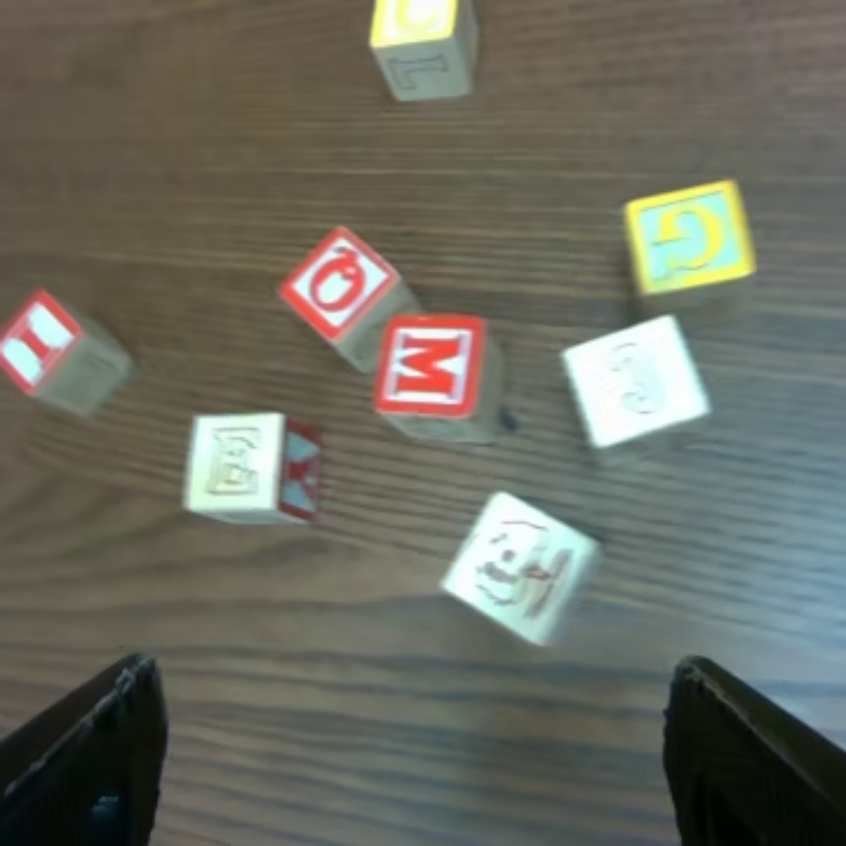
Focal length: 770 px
<question>Is it wrong to say the white-faced cube located at column 525, row 562 isn't to the left of the yellow-faced cube located at column 687, row 224?</question>
<answer>yes</answer>
<question>Suppose something hits the pale block located at column 435, row 36 on the side next to the yellow-faced cube located at column 687, row 224. Does the pale block located at column 435, row 36 move right or left in the image?</question>
<answer>left</answer>
